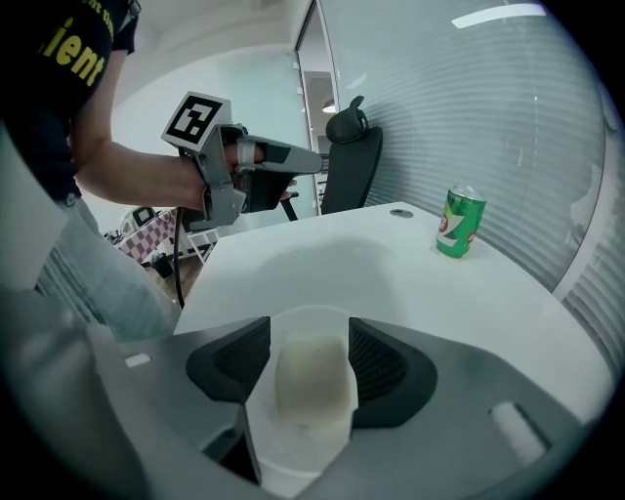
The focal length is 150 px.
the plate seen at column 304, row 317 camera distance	15.5 centimeters.
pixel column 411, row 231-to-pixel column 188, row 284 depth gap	114.8 centimeters.
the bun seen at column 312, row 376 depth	10.4 centimeters.
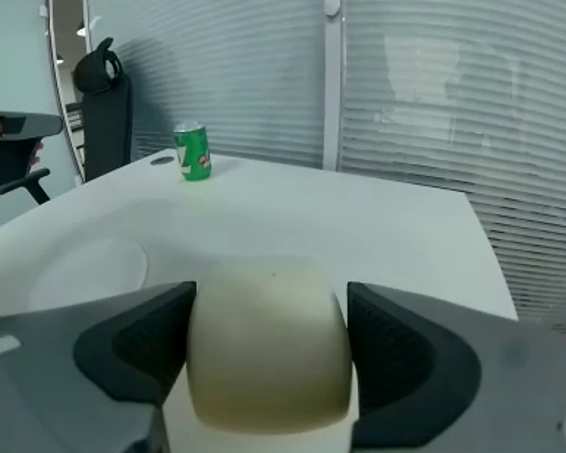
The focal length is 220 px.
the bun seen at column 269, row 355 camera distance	6.9 centimeters.
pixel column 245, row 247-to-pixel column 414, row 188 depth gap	10.3 centimeters.
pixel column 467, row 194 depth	40.4 centimeters.
